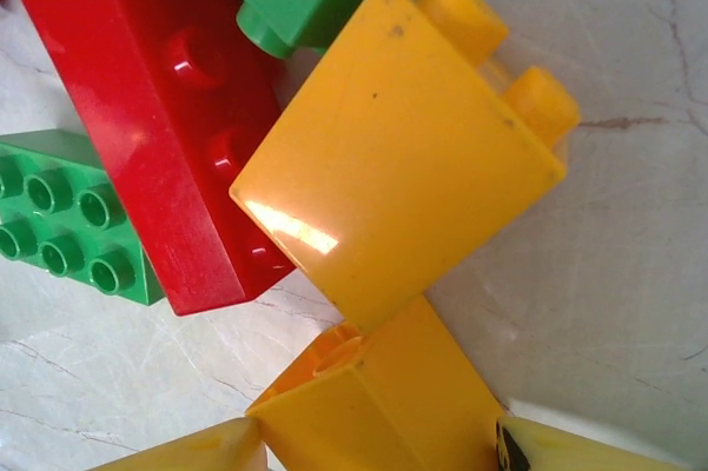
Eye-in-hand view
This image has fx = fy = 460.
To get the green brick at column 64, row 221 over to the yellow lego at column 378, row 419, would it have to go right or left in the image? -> Right.
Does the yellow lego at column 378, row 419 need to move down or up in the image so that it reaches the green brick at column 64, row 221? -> Up.
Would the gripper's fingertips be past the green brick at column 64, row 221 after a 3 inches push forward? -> Yes.
